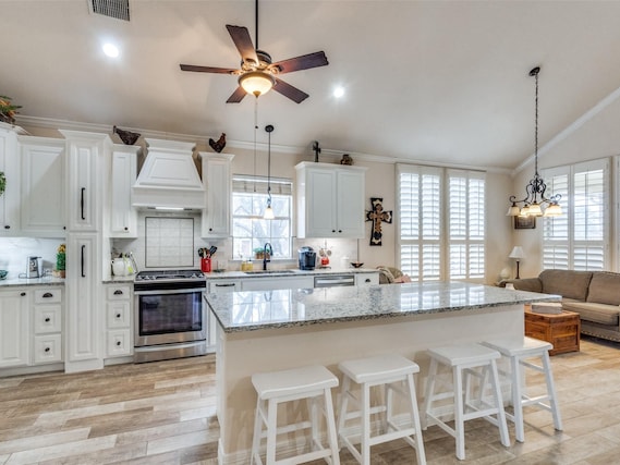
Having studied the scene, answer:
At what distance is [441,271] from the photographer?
20.4 feet

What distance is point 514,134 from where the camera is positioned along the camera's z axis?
569 centimetres

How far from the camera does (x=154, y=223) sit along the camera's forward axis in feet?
14.4

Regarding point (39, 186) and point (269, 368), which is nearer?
point (269, 368)

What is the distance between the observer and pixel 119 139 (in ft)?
13.8

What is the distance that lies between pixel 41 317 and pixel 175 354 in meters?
1.43

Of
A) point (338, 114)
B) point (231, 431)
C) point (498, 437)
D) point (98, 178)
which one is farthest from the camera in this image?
point (338, 114)

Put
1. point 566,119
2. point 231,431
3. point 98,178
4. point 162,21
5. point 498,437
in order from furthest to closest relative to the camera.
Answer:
point 566,119, point 98,178, point 162,21, point 498,437, point 231,431

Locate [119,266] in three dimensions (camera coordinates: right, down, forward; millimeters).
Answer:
(-2316, 410, 3958)

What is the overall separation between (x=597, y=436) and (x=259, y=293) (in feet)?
8.69

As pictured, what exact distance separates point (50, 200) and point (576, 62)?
659 centimetres

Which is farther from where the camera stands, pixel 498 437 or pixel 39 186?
pixel 39 186

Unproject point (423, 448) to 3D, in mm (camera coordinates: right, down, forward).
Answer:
(696, 1331, 2089)

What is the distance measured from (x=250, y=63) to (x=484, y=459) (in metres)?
3.07

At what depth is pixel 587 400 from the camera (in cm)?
299

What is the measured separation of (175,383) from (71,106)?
3.35 metres

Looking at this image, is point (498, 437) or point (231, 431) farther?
point (498, 437)

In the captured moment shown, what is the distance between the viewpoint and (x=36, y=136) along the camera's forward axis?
12.1ft

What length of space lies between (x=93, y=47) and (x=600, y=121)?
699 cm

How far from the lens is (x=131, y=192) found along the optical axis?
3971mm

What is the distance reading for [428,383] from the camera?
2.46 metres

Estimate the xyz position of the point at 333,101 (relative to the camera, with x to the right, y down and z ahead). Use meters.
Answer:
(0.31, -1.71, 4.38)

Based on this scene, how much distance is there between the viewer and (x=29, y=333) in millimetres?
3348
